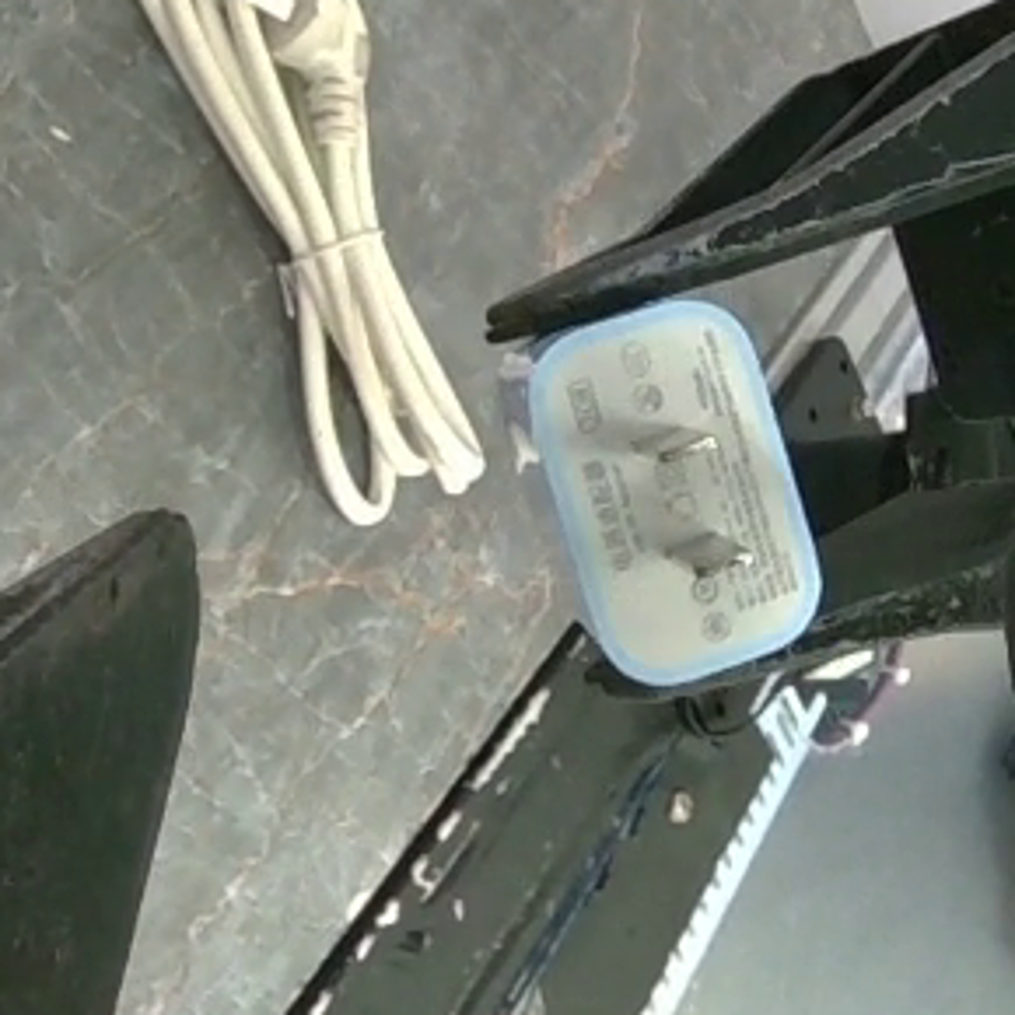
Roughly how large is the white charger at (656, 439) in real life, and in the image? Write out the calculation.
Physical size ≈ 4.2 cm
Opposite edges: (620, 315), (723, 667)
Size in pixels = √((723 − 620)² + (667 − 315)²) = 367 px
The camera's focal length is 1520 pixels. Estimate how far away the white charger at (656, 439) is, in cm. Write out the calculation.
Distance from the camera = focal length × physical size ÷ size in pixels = 1520 × 4.2 ÷ 367 = 17.4 cm
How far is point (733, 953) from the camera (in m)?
0.56
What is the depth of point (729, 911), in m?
0.56
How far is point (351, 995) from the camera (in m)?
0.42
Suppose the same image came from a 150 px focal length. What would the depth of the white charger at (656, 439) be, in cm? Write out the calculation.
Distance from the camera = focal length × physical size ÷ size in pixels = 150 × 4.2 ÷ 367 = 1.7 cm
